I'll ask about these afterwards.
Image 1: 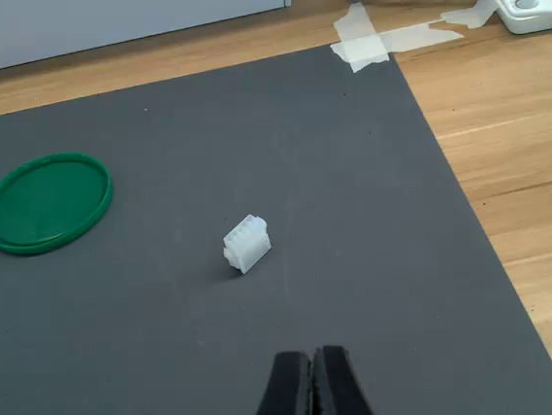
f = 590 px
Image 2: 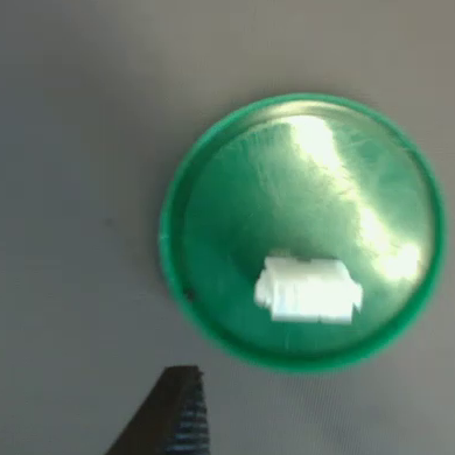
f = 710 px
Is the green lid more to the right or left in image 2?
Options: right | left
right
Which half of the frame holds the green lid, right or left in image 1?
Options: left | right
left
